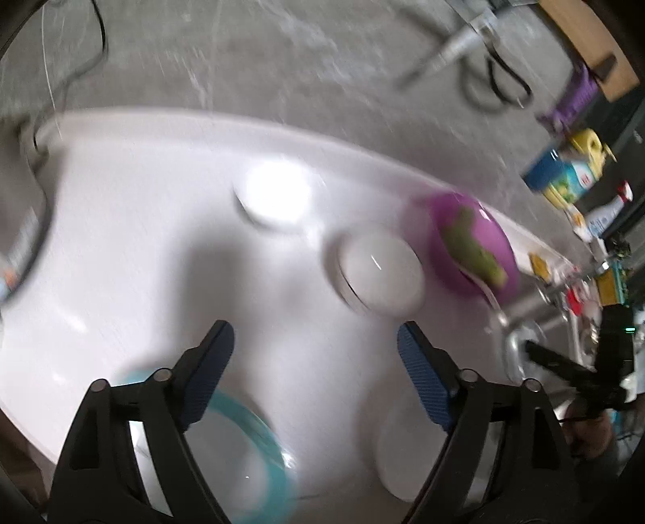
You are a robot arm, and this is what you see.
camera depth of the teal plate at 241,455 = 20.5 cm.
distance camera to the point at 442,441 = 25.4 cm.
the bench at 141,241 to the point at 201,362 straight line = 31.9 cm.
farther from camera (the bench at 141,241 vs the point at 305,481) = The bench at 141,241.
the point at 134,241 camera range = 30.2 cm.
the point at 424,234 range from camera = 46.3 cm.
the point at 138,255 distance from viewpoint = 29.4 cm.
